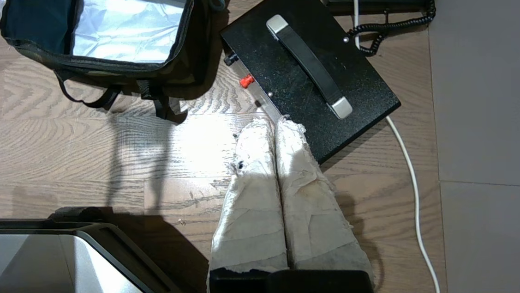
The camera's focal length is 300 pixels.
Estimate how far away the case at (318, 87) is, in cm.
48.2
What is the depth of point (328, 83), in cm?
45.5
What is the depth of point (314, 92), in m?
0.466
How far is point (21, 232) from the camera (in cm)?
37.1
